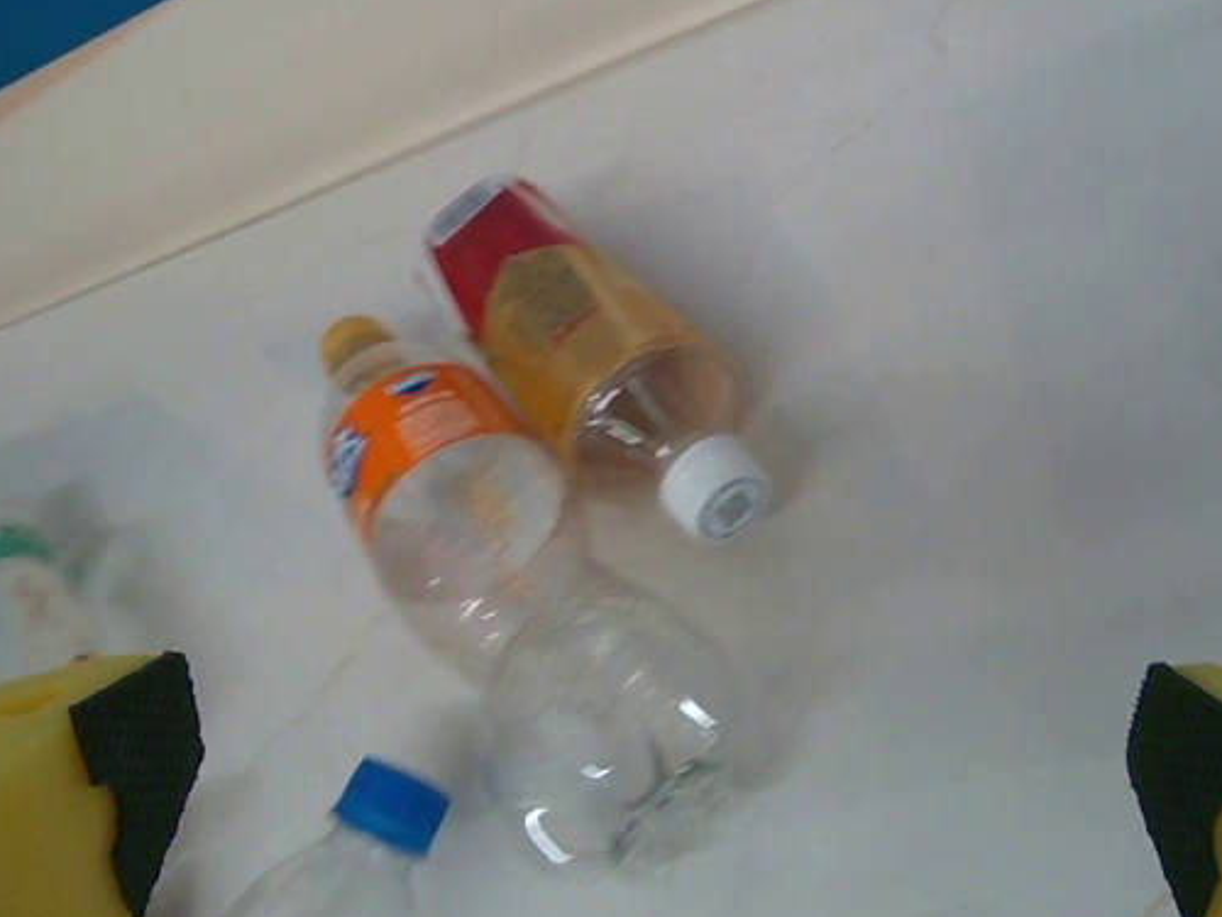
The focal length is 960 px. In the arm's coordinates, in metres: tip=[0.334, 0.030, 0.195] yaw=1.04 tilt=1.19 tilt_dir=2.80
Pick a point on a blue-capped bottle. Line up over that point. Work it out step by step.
Blue-capped bottle: pixel (343, 893)
Spot straight below the gripper: below the image
Error right in the image: about -0.188 m
Error up in the image: about 0.024 m
Image right, in the arm's axes = (cos(yaw), sin(yaw)) = (cos(1.04), sin(1.04)) = (0.506, 0.862)
Image up, in the arm's axes = (-sin(yaw), cos(yaw)) = (-0.862, 0.506)
Move = error right * image right + error up * image up = -0.188 * (0.506, 0.862) + 0.024 * (-0.862, 0.506) = (-0.116, -0.150) m
Target = tip + move = (0.334, 0.030) + (-0.116, -0.150) = (0.218, -0.120) m
Length of the move = sqrt((-0.116)^2 + (-0.150)^2) = 0.190 m
Already lined up (within 0.02 m)? 0.190 >= 0.02, so no
